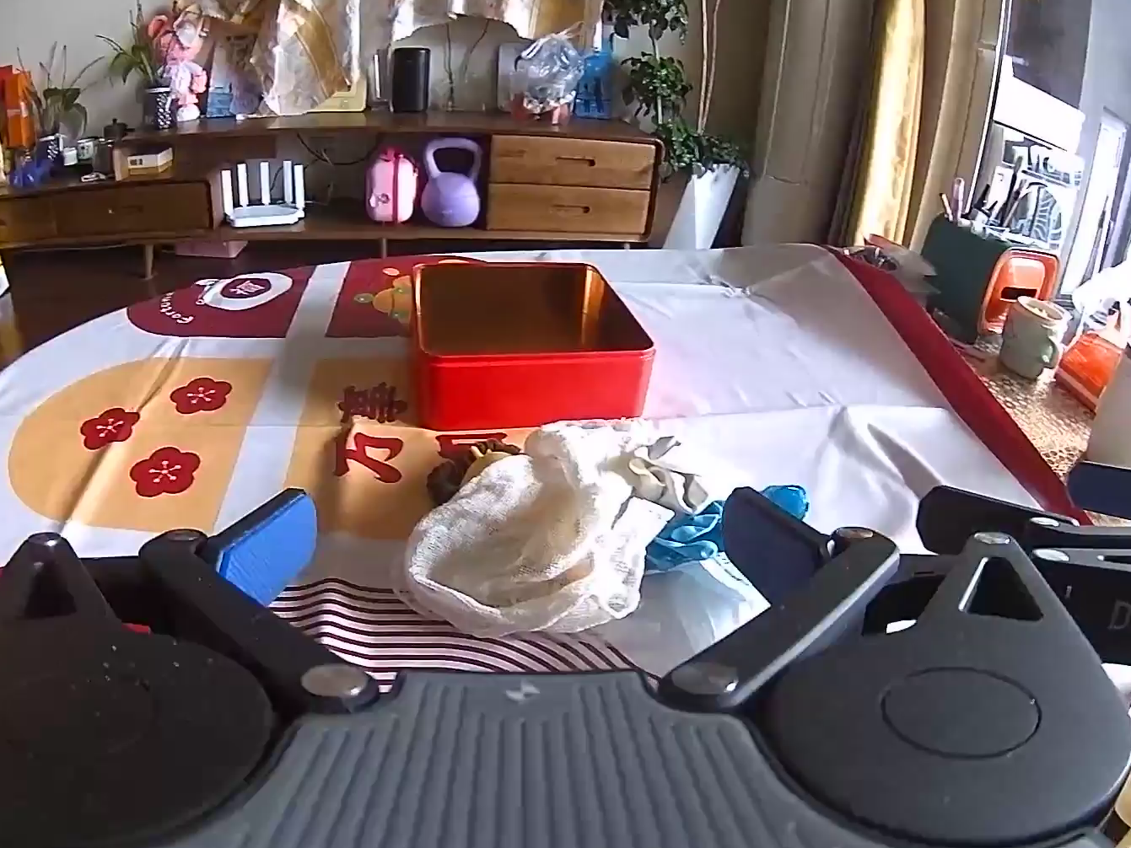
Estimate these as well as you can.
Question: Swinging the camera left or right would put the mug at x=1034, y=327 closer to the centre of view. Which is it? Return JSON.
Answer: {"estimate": "right"}

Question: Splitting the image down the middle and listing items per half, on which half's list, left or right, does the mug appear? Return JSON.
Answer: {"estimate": "right"}

